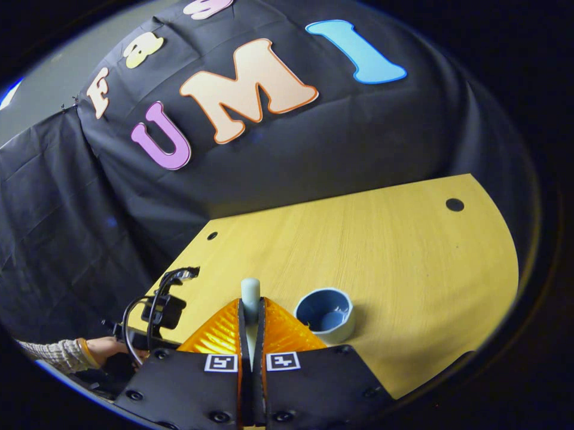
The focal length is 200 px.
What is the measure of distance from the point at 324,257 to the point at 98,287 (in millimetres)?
1198

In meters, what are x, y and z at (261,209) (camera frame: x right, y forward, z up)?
(-0.094, 0.713, 0.022)

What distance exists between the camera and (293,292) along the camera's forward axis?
0.355 meters

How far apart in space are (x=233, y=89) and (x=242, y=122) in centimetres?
13.0

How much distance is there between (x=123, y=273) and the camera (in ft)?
2.456

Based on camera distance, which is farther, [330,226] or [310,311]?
[330,226]

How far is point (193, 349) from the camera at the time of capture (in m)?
0.062

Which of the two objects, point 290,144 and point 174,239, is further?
point 174,239

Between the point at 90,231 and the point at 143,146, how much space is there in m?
0.586

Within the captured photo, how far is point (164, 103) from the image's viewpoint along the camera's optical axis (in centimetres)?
47.3

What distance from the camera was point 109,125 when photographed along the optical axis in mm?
532

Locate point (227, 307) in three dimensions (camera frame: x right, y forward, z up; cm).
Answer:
(-3.8, 11.4, -7.3)

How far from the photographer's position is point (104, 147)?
576 mm

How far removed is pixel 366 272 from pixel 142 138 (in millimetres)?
922

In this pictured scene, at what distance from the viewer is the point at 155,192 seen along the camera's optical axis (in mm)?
752

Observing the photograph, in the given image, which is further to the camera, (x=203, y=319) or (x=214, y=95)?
(x=214, y=95)

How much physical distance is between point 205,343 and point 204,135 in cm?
65.8

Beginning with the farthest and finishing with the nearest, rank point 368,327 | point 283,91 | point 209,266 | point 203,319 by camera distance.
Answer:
point 209,266 > point 283,91 > point 203,319 > point 368,327

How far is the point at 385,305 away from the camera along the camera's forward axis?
251mm

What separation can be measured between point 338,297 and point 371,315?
0.087 m

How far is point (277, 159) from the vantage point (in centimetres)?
57.4

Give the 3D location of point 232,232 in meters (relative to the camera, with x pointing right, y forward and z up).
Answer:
(-0.198, 0.674, -0.071)

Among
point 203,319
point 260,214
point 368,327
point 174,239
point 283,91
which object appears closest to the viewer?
point 368,327
